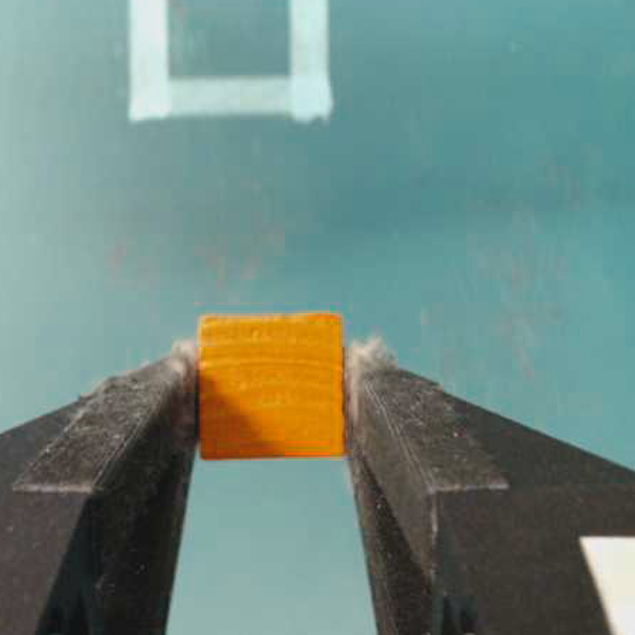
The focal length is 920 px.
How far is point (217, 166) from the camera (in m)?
0.302
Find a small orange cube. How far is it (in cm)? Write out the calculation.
Position in the image: (270, 384)
Endpoints: (198, 388), (345, 384)
Apparent span = sqrt((345 - 198)**2 + (388 - 384)**2) = 147 px
True span ~ 2.2 cm
Depth = focal length * true span / apparent span = 920 * 2.2 / 147 = 13.8 cm
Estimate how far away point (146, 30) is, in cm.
30.6
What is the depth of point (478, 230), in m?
0.302
